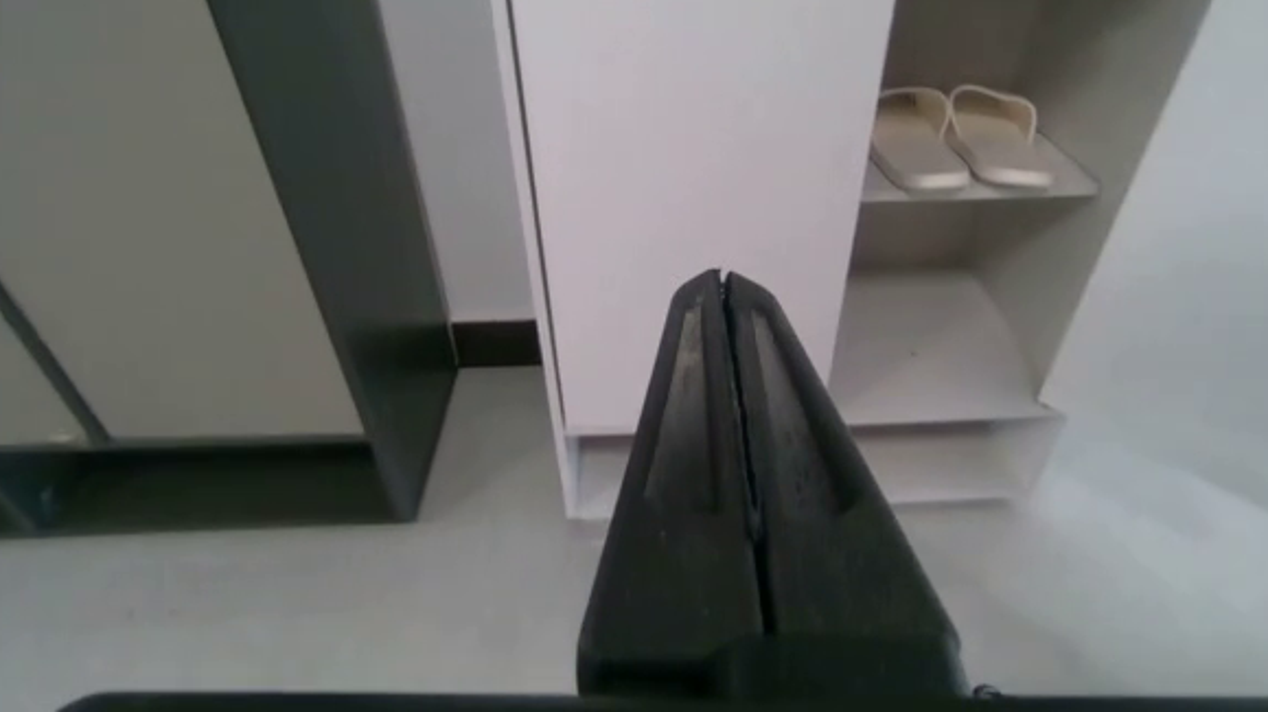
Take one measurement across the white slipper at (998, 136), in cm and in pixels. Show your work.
True span ≈ 7.6 cm
Edge pixels: (949, 136), (1032, 136)
Apparent span = 1032 − 949 = 83 px
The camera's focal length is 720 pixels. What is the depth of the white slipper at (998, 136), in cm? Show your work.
Distance = focal length × true span ÷ apparent span = 720 × 7.6 ÷ 83 = 65.9 cm
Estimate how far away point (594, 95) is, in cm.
45.8
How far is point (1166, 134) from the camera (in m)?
0.509
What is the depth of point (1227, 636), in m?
0.658
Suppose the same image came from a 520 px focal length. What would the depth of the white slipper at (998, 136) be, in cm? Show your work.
Distance = focal length × true span ÷ apparent span = 520 × 7.6 ÷ 83 = 47.6 cm
